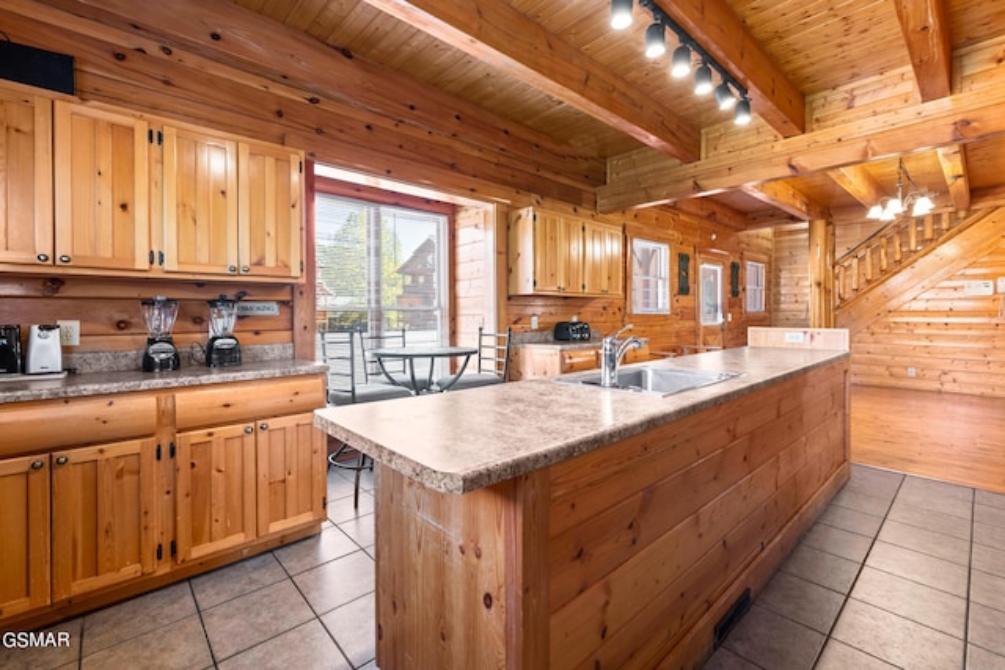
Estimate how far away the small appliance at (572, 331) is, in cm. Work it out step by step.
Opposite edges: (552, 331), (591, 331)
True size ≈ 38.6 cm
Apparent size = 591 - 552 = 39 px
Focal length ≈ 460 px
Distance from the camera = focal length · true size / apparent size = 460 · 38.6 / 39 = 455.3 cm
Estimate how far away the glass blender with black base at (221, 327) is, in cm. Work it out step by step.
Opposite edges: (223, 296), (223, 367)
True size ≈ 39.1 cm
Apparent size = 367 - 296 = 71 px
Distance from the camera = focal length · true size / apparent size = 460 · 39.1 / 71 = 253.3 cm
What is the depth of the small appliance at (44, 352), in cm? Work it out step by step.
Opposite edges: (44, 325), (44, 374)
True size ≈ 21.7 cm
Apparent size = 374 - 325 = 49 px
Distance from the camera = focal length · true size / apparent size = 460 · 21.7 / 49 = 203.7 cm
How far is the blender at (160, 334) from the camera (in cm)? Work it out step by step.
Opposite edges: (159, 296), (161, 371)
True size ≈ 38.6 cm
Apparent size = √((161 - 159)² + (371 - 296)²) = 75 px
Distance from the camera = focal length · true size / apparent size = 460 · 38.6 / 75 = 236.7 cm
